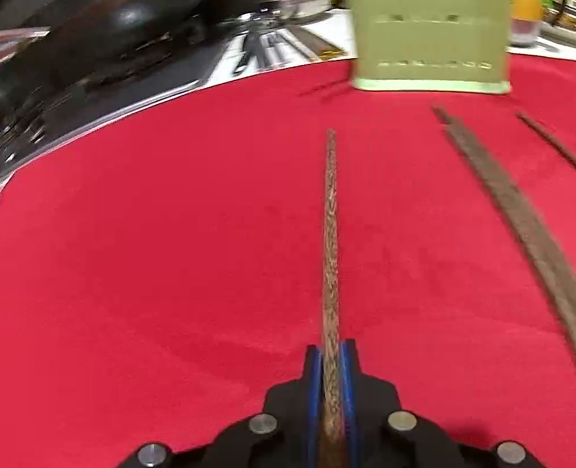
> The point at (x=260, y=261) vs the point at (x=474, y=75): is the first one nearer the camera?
yes
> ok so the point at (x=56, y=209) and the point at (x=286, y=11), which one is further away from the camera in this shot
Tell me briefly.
The point at (x=286, y=11) is farther.
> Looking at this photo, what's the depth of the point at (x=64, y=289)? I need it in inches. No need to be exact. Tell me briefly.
That's 8 inches.
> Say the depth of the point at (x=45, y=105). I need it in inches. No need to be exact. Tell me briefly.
25 inches.
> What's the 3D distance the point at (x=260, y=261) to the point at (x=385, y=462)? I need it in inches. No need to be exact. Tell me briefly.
About 5 inches, straight-line.
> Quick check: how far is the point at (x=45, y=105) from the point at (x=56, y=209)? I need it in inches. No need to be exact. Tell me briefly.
About 23 inches apart.
